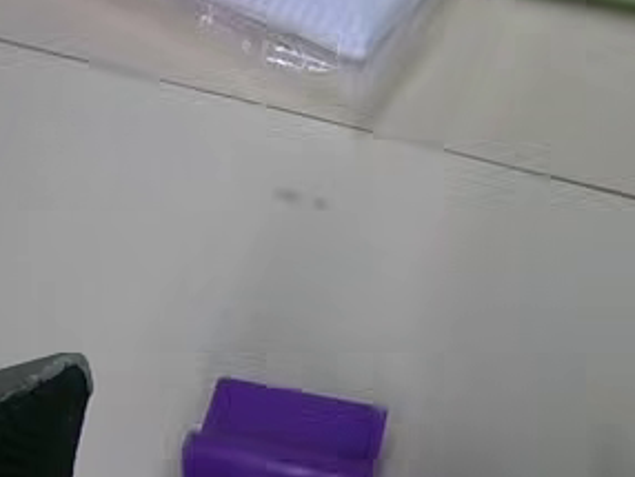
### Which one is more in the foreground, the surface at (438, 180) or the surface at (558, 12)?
Between the surface at (438, 180) and the surface at (558, 12), the lens is nearest to the surface at (438, 180).

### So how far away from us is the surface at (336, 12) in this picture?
The scene depth at the surface at (336, 12) is 21.8cm.

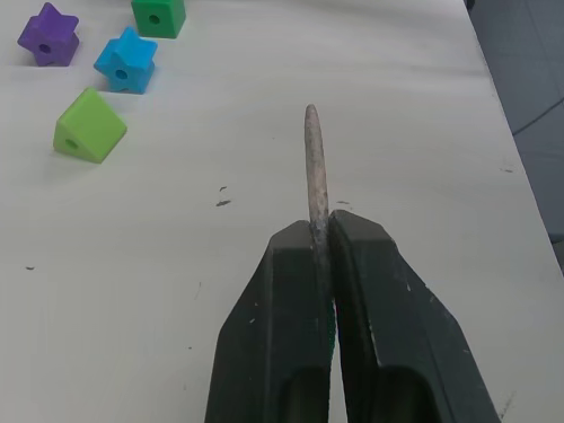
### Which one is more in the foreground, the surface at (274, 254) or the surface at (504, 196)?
Between the surface at (274, 254) and the surface at (504, 196), the lens is nearest to the surface at (274, 254).

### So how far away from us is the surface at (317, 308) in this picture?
The scene depth at the surface at (317, 308) is 6.6cm.

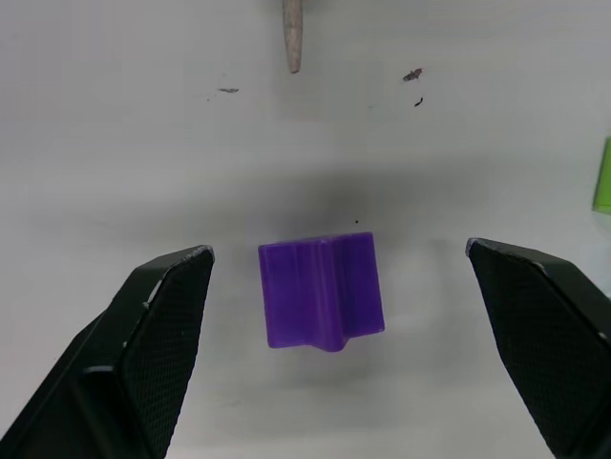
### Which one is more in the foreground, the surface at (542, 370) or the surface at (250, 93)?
Between the surface at (542, 370) and the surface at (250, 93), the lens is nearest to the surface at (542, 370).

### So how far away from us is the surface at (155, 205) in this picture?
The scene depth at the surface at (155, 205) is 11.6cm.

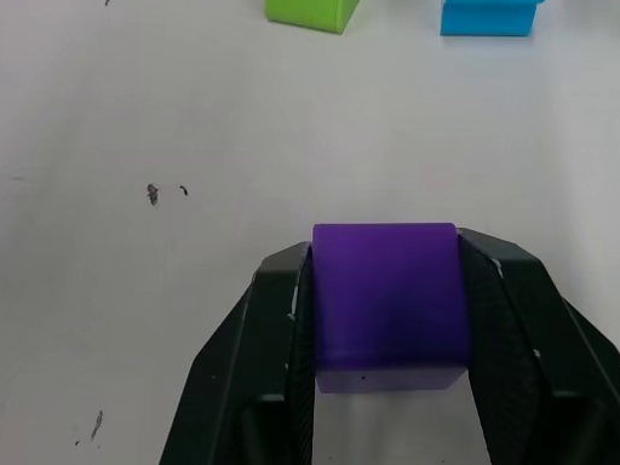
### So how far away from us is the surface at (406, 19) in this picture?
The scene depth at the surface at (406, 19) is 16.0cm.

